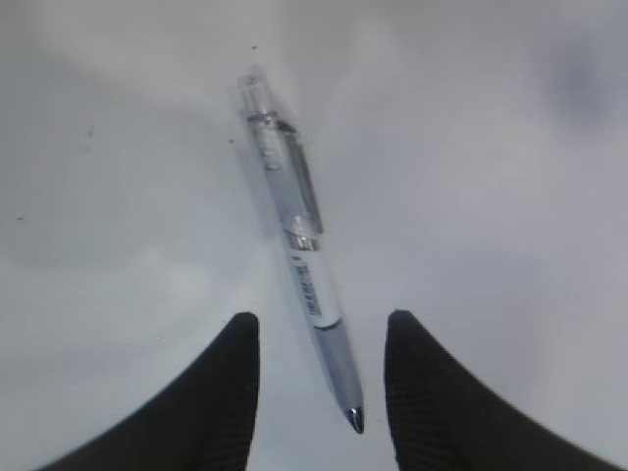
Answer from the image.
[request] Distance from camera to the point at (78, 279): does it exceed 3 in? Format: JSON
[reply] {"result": true}
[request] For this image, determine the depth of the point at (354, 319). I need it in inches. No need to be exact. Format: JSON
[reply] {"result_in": 8}
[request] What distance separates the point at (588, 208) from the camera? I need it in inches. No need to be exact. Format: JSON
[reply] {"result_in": 7}
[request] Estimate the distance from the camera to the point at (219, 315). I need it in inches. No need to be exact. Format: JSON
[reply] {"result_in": 8}
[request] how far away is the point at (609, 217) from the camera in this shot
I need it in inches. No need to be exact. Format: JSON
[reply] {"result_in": 7}
